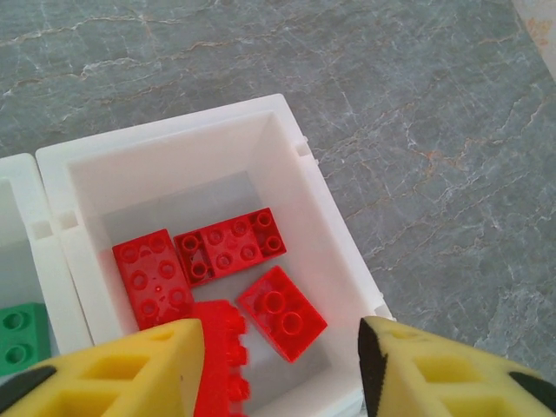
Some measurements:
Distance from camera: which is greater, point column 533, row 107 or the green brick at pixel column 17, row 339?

point column 533, row 107

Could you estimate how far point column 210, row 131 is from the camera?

16.9 centimetres

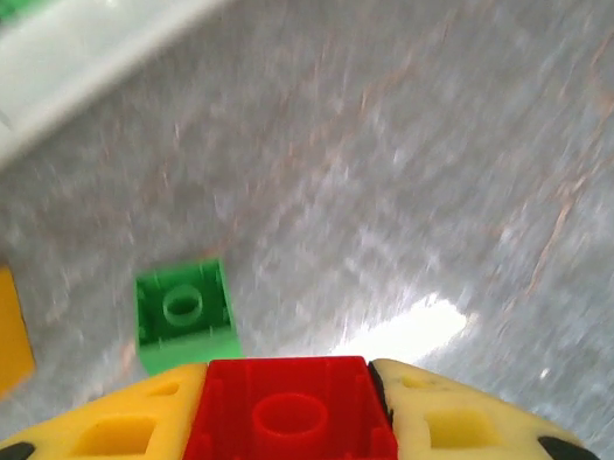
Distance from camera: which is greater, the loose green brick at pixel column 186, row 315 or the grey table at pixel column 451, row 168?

the grey table

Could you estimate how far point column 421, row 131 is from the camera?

19.1 centimetres

